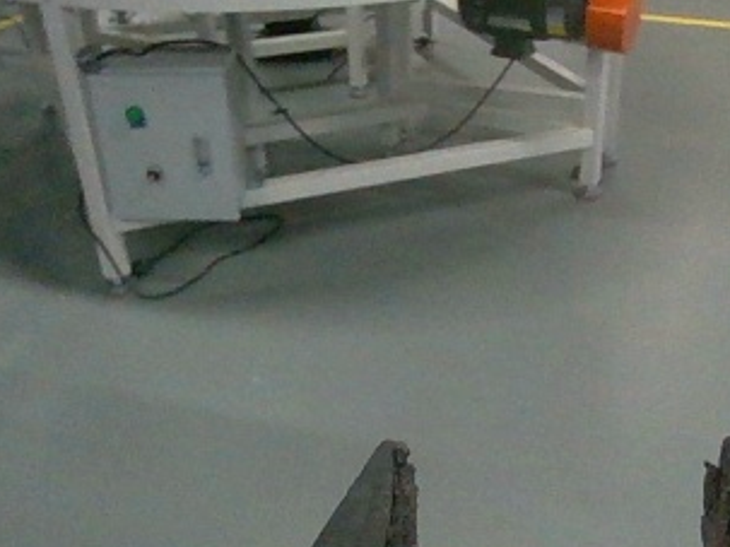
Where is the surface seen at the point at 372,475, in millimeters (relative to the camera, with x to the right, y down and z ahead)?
(1, 19, 92)

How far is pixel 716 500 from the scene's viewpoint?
90 mm

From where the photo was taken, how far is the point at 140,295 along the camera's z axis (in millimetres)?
2085

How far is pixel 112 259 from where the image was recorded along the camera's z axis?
204.3 cm

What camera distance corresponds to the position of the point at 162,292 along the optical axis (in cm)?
209.0

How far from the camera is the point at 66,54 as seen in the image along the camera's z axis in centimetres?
181.9

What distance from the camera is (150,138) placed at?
6.234 feet

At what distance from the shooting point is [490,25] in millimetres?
2113

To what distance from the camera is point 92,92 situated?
185.4 cm

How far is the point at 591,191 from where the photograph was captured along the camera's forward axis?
92.34 inches

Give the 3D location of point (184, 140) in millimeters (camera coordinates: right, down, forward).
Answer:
(-342, -252, 1899)

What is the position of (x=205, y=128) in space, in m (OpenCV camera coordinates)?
(-0.299, -0.274, 1.886)
